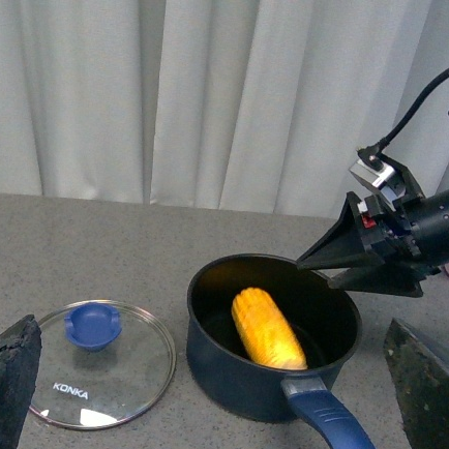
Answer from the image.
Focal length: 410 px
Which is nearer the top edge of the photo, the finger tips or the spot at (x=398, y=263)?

The spot at (x=398, y=263) is closer to the top edge than the finger tips.

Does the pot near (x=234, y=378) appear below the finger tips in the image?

Yes.

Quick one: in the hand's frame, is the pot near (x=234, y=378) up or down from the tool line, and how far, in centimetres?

The up/down move of the end effector in its own frame that lines it up with the pot near (x=234, y=378) is 20.7 cm down.

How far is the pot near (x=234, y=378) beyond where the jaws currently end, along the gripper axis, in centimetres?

Around 18.1 cm to go.

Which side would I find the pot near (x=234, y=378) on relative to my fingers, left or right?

Going by the photo, right.

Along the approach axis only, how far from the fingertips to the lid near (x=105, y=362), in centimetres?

Approximately 24.1 cm.

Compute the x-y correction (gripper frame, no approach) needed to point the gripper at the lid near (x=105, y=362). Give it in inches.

Shift 3.1 in to the left and 9.8 in down.

